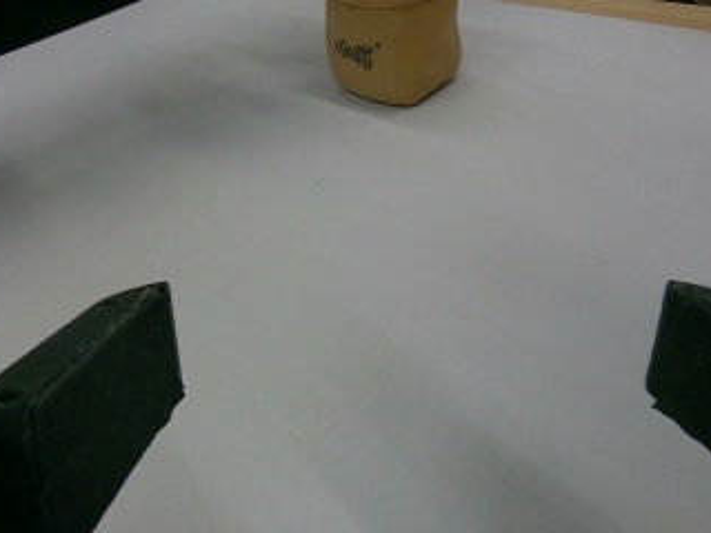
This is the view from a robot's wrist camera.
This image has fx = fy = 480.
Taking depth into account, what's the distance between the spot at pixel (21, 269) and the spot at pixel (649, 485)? The spot at pixel (649, 485) lies at a distance from the spot at pixel (21, 269) of about 11in.
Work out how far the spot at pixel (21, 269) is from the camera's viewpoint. Looking through the camera, the spot at pixel (21, 269) is about 10in away.
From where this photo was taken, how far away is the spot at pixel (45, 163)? Measured from the camera, the spot at pixel (45, 163) is 13in away.
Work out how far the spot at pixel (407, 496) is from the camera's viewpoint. The estimated depth of the spot at pixel (407, 496) from the camera is 5in.
